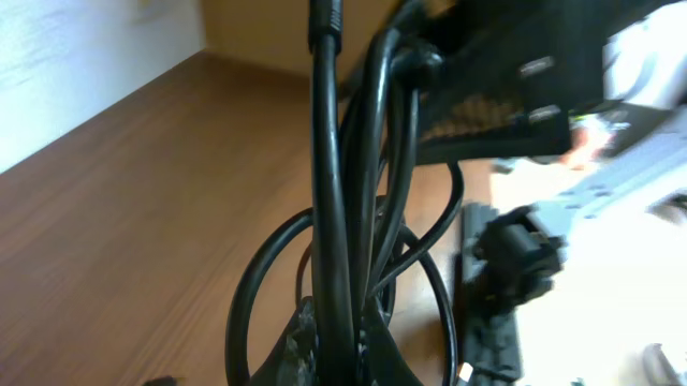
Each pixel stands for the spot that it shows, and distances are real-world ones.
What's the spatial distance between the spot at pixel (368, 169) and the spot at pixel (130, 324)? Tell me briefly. Straight line: 45 cm.
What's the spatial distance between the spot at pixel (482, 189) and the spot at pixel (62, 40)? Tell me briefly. Straight line: 81 cm.
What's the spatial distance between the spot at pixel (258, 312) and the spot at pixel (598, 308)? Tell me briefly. Straight line: 173 cm.
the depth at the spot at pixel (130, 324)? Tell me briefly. Approximately 41 cm.
